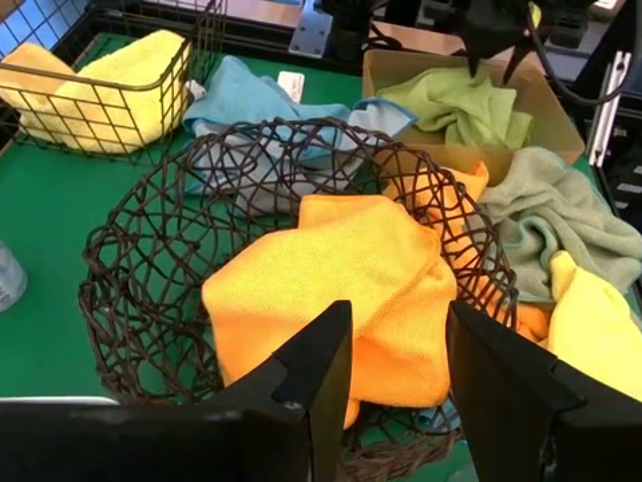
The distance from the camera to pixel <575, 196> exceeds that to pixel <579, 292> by 132 mm.
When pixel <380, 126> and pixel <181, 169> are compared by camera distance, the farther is pixel <380, 126>.
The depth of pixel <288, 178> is 443 mm.
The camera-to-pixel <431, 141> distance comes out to 569 mm.
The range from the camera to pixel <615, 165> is 688 mm.
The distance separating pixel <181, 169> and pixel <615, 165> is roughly 688 mm.
